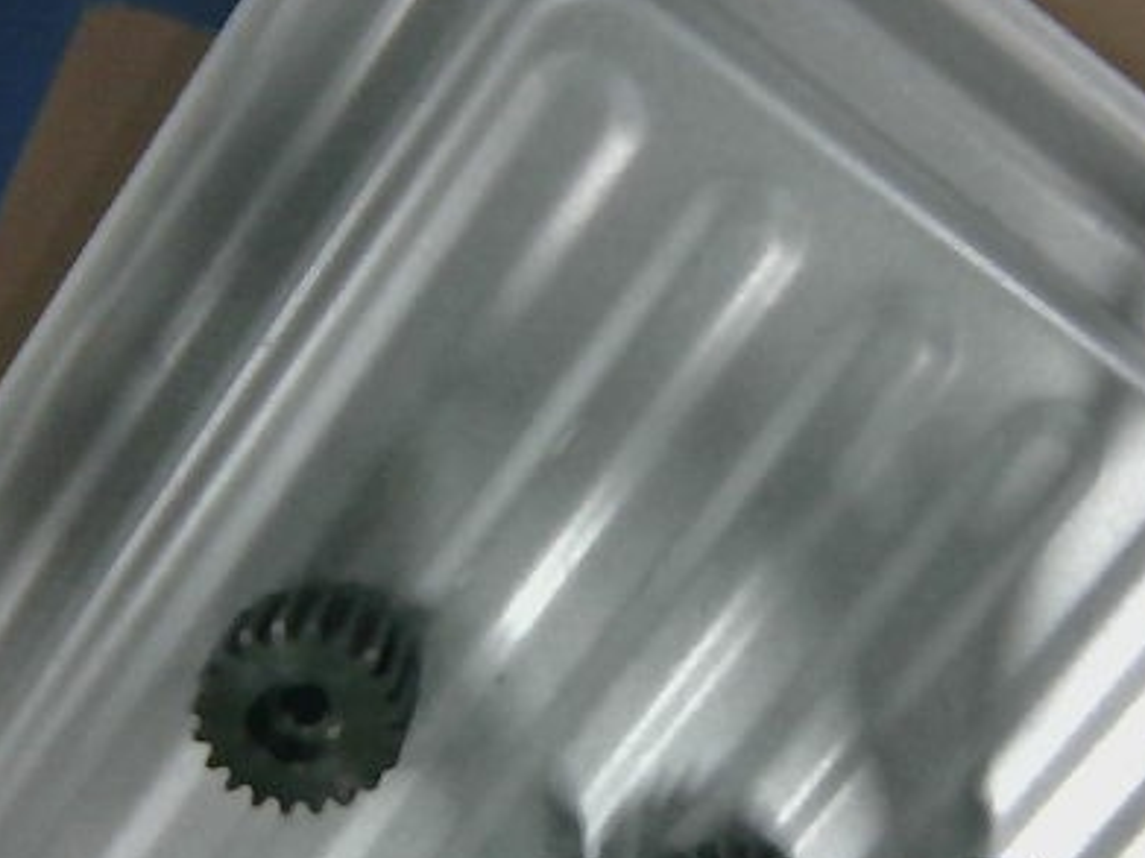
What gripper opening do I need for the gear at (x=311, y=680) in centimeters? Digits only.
2.1
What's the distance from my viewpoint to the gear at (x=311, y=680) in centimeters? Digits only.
13.7
